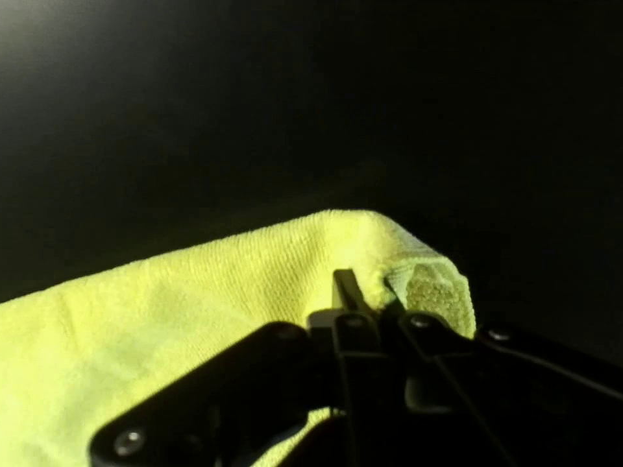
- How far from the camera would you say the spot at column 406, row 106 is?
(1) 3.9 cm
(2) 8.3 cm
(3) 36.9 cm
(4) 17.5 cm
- 4
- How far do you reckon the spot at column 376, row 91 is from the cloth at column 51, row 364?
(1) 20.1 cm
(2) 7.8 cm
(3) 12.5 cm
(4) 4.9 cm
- 1
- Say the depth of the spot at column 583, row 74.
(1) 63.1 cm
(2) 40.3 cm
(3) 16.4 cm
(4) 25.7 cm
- 3
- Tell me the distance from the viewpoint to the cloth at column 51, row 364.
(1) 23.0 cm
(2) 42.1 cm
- 1
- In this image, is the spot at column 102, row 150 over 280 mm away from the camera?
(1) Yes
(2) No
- 2
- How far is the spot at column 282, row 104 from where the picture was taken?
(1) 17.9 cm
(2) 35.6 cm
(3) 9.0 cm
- 1
